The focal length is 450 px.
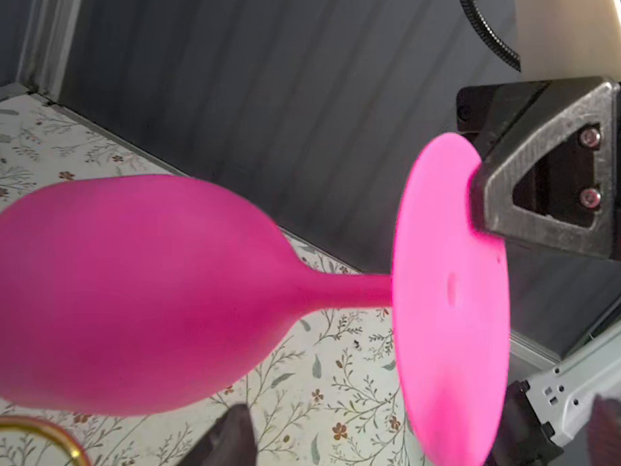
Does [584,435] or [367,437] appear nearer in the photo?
[367,437]

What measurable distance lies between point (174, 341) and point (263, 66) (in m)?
0.606

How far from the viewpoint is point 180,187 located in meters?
0.170

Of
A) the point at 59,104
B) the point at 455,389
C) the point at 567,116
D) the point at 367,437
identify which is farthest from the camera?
the point at 59,104

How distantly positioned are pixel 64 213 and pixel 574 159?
0.576 feet

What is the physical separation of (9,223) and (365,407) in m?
0.493

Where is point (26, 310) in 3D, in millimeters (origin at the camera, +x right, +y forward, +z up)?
(-80, 164, -19)

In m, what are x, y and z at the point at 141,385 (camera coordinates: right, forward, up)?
(-0.048, 0.163, -0.042)

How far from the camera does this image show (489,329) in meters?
0.127

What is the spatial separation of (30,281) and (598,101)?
19.2cm

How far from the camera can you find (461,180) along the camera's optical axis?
0.119 m

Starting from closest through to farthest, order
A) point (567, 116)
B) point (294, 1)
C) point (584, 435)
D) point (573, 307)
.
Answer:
point (567, 116) < point (294, 1) < point (584, 435) < point (573, 307)

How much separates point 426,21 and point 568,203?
515 mm

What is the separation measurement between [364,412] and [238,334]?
1.571ft

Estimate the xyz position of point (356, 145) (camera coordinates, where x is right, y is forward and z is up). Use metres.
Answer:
(0.076, 0.721, 0.130)

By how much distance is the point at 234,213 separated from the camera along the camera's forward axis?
163 mm

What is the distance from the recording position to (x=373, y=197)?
29.87 inches

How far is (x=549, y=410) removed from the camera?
18.42 inches

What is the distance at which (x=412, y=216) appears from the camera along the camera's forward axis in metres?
0.094

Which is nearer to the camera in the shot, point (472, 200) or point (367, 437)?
point (472, 200)

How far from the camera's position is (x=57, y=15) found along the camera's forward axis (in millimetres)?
736

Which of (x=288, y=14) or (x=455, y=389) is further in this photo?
(x=288, y=14)

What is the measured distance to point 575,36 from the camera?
0.153m
